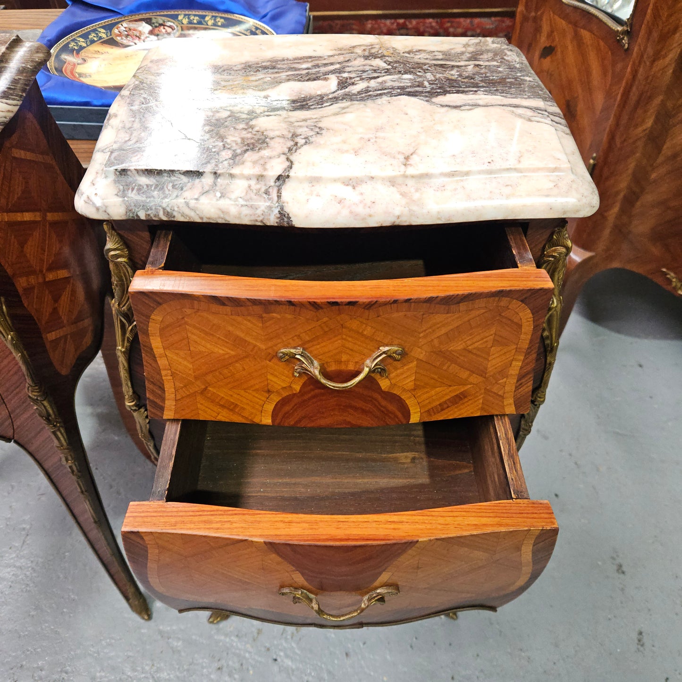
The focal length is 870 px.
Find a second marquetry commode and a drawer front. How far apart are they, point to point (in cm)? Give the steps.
Second marquetry commode: pixel (338, 318), depth ≈ 84.6 cm
Drawer front: pixel (337, 561), depth ≈ 82.5 cm
Difference in the image plane ≈ 23.2 cm
Depth difference = 84.6 - 82.5 = 2.1 cm
Total distance = √(difference in the image plane² + depth difference²) = √(23.2² + 2.1²) = 23.3 cm
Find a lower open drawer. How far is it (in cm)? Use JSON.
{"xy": [337, 522], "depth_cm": 82.3}
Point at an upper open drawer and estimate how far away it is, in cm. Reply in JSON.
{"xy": [338, 323], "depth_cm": 85.0}
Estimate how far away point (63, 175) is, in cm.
95.9
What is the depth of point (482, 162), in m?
0.872
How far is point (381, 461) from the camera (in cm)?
108.2
